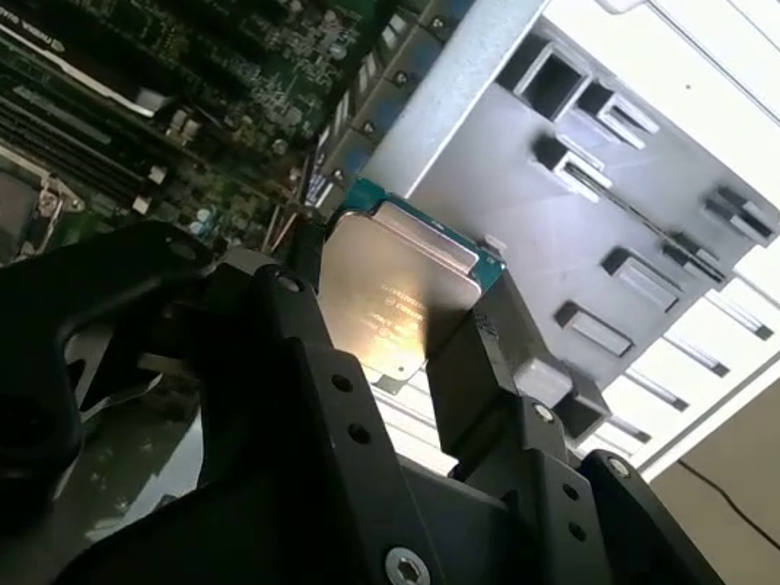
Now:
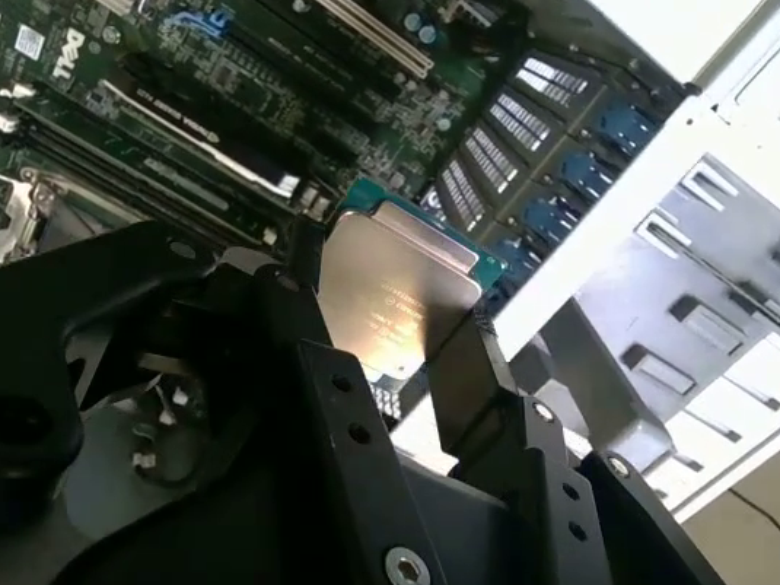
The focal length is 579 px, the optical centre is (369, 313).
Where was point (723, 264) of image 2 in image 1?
[652, 212]
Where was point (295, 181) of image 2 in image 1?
[155, 98]
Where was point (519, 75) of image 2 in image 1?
out of view
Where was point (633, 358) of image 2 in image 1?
[564, 316]
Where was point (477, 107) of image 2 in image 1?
[372, 32]
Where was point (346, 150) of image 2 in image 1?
[236, 82]
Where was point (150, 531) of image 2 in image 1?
on the gripper
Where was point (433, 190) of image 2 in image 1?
[329, 123]
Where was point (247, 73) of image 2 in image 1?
out of view
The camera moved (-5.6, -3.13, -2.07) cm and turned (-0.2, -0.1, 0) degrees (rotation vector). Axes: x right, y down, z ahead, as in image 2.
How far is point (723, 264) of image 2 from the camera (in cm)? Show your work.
Match in image 1: (652, 212)
Lens distortion: small
With the camera's turn undone = (652, 212) rotated by (0.2, 0.1, 0) degrees = (653, 210)
Disparity in x = 653 - 723 = -70 px
Pixels from centre = 653 - 369 = 284 px
Depth = (focal length * move right - pixels from centre * move ahead) / disparity = (579 * (-5.6) - 284 * (-2.07)) / (-70) = (-3242.4 - (-587.88)) / (-70) = -2654.52 / (-70) = 37.9 cm
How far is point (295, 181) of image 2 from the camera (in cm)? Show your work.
Match in image 1: (155, 98)
Lens distortion: small
With the camera's turn undone = (155, 98) rotated by (0.2, 0.1, 0) degrees = (156, 96)
Disparity in x = 156 - 295 = -139 px
Pixels from centre = 156 - 369 = -213 px
Depth = (focal length * move right - pixels from centre * move ahead) / disparity = (579 * (-5.6) - (-213) * (-2.07)) / (-139) = (-3242.4 - 440.91) / (-139) = -3683.31 / (-139) = 26.5 cm
